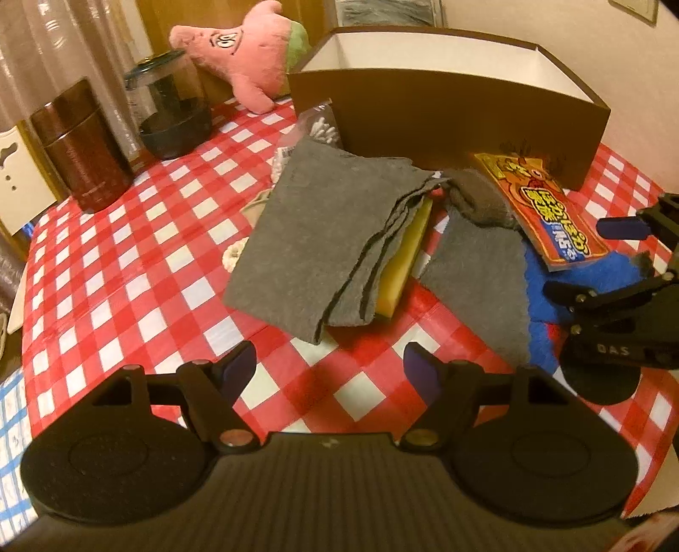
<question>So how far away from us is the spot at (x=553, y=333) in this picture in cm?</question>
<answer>19.7</answer>
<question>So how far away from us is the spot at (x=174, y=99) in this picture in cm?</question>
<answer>36.8</answer>
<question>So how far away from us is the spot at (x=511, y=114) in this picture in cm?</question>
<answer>24.1</answer>
